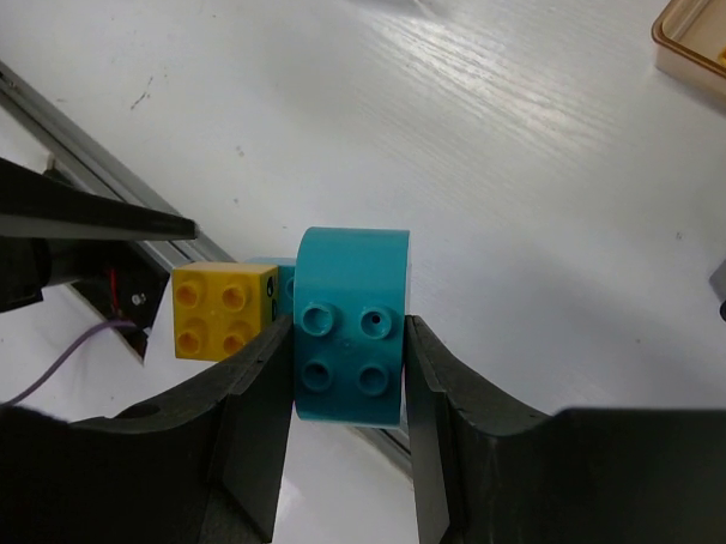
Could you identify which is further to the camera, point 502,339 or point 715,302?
point 502,339

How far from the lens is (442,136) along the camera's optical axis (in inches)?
11.65

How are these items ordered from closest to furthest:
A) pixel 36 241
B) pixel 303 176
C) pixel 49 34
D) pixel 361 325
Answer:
pixel 361 325 < pixel 303 176 < pixel 36 241 < pixel 49 34

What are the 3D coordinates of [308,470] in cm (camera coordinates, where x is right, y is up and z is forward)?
(-4.6, -16.6, 39.5)

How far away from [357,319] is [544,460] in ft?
0.31

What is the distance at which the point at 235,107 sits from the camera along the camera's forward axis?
37.0 centimetres

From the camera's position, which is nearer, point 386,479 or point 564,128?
point 564,128

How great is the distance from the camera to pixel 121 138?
44.2 cm

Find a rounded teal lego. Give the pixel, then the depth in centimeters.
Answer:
(349, 327), 13.1 centimeters

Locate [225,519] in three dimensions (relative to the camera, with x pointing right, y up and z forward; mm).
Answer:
(-22, -40, 76)

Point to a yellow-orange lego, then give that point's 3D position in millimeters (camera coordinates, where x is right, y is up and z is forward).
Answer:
(221, 309), at (-47, -12, 156)

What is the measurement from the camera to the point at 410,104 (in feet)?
0.99

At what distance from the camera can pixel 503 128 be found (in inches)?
10.92

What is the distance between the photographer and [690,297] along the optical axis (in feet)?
0.81

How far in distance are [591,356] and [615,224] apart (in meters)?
0.08

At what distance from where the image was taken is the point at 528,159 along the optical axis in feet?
0.90

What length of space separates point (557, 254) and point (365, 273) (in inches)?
7.27

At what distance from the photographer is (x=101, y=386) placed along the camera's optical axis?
0.53m

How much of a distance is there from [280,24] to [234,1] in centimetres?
4.9
